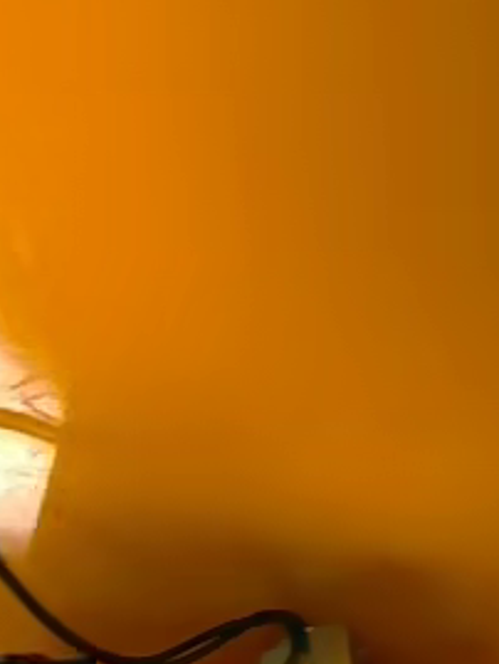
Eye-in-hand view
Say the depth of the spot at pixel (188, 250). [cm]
Close to 8.5 cm.
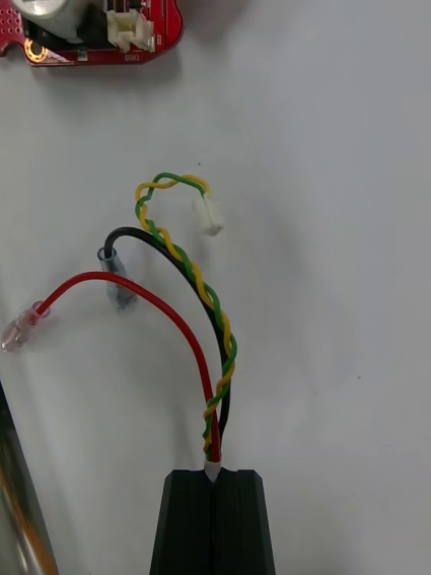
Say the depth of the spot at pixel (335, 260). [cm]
Close to 11.4 cm.
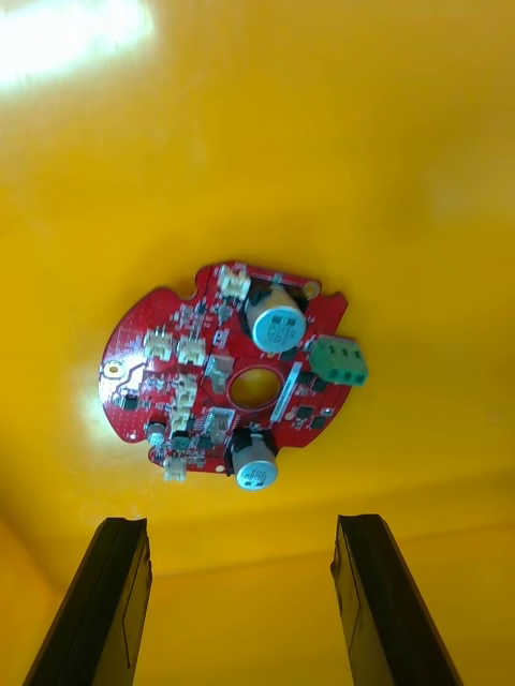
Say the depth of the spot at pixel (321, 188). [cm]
Close to 12.7 cm.
